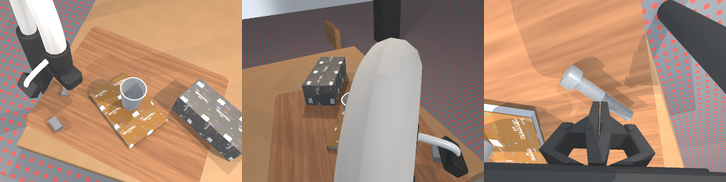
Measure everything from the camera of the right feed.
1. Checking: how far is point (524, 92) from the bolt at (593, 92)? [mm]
Approx. 75 mm
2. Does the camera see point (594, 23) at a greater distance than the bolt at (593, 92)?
No
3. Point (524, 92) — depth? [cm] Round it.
Approx. 13 cm
